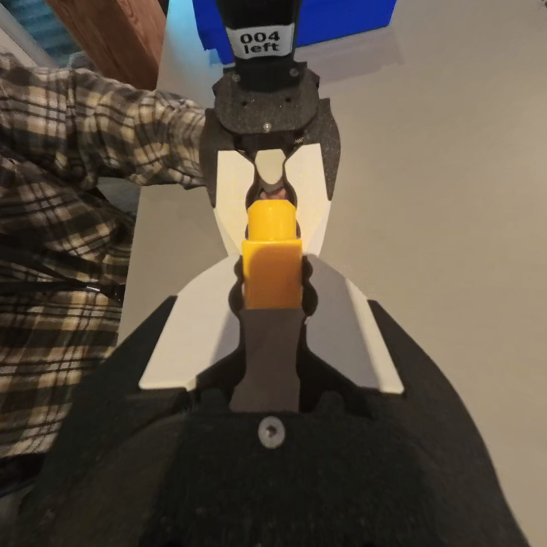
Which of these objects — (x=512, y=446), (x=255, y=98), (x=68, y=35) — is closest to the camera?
(x=255, y=98)

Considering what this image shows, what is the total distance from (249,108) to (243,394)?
0.834 ft

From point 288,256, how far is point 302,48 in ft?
1.407

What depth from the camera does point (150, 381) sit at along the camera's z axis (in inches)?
2.45

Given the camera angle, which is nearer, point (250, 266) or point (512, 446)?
point (250, 266)

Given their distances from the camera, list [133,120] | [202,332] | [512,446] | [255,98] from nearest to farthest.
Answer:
1. [202,332]
2. [255,98]
3. [512,446]
4. [133,120]

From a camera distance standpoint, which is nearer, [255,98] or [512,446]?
[255,98]

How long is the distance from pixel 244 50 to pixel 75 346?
1.251 feet

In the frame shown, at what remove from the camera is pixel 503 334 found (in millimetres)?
219

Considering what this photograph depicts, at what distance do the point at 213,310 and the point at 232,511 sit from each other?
0.184 ft

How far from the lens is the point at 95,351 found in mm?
327

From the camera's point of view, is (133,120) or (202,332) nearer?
(202,332)

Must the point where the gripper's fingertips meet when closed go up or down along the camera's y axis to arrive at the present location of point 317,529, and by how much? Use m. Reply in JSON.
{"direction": "down", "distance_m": 0.051}

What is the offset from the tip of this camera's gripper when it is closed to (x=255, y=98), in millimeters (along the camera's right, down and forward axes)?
(-13, -112, 15)

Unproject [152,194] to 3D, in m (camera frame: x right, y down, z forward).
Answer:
(-0.175, -0.114, 0.333)

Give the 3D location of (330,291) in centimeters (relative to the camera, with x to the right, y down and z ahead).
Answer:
(2.4, 0.7, 9.8)

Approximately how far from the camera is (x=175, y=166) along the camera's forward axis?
0.297 m

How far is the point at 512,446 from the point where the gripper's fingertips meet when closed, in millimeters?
262

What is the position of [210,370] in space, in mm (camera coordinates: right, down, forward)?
(-18, 28, 65)

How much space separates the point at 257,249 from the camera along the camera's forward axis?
119 millimetres

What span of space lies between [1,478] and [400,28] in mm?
802

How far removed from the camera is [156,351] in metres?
0.070

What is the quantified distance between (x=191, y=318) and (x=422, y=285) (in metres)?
0.246

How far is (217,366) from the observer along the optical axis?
0.067 meters

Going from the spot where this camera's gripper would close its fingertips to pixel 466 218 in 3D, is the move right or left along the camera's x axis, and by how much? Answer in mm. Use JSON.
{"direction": "right", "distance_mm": 213}

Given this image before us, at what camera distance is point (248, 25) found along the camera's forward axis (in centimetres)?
12.6

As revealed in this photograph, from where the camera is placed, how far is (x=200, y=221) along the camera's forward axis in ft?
1.008
